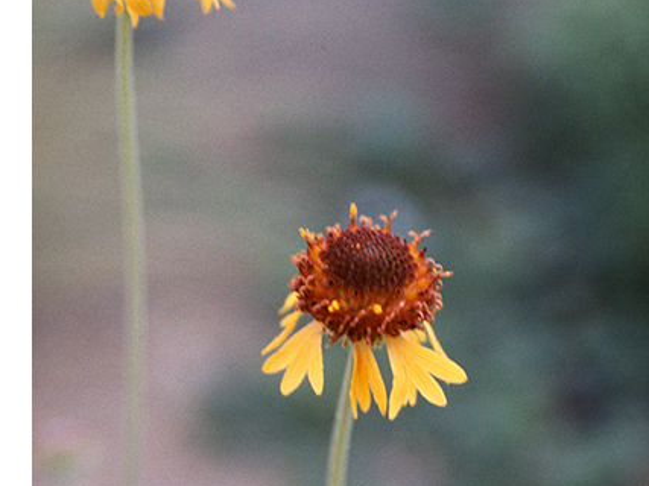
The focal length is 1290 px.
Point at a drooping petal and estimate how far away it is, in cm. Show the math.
Location: (418, 372)
Edges: (386, 337), (444, 404)
Apparent size = sqrt((444 - 386)^2 + (404 - 337)^2) = 89 px
Real size: about 1.2 cm
Distance = focal length * real size / apparent size = 1290 * 1.2 / 89 = 17.4 cm
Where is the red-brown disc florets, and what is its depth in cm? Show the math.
Location: (367, 281)
Edges: (298, 271), (438, 292)
Apparent size = sqrt((438 - 298)^2 + (292 - 271)^2) = 142 px
Real size: about 1.9 cm
Distance = focal length * real size / apparent size = 1290 * 1.9 / 142 = 17.3 cm
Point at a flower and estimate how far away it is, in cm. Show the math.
Location: (365, 315)
Edges: (327, 230), (411, 404)
Apparent size = sqrt((411 - 327)^2 + (404 - 230)^2) = 193 px
Real size: about 2.6 cm
Distance = focal length * real size / apparent size = 1290 * 2.6 / 193 = 17.4 cm
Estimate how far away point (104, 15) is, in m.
0.184
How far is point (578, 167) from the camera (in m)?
0.188
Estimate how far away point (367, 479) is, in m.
0.187
